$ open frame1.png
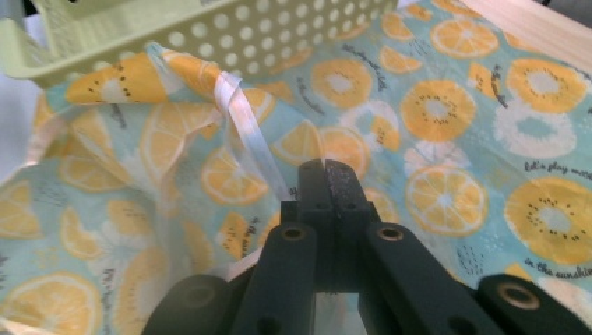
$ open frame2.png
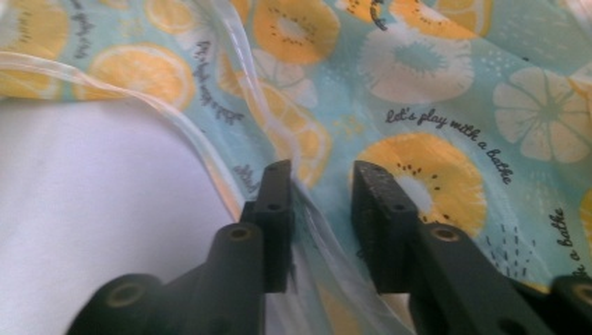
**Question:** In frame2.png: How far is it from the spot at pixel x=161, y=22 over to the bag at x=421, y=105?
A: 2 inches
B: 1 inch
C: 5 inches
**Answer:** C: 5 inches

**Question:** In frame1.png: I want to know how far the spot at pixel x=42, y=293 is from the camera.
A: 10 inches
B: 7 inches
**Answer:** B: 7 inches

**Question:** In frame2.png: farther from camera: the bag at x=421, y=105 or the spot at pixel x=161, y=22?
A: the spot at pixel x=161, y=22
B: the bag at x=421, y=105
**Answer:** A: the spot at pixel x=161, y=22

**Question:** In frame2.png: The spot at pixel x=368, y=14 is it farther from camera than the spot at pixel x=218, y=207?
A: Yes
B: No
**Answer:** A: Yes

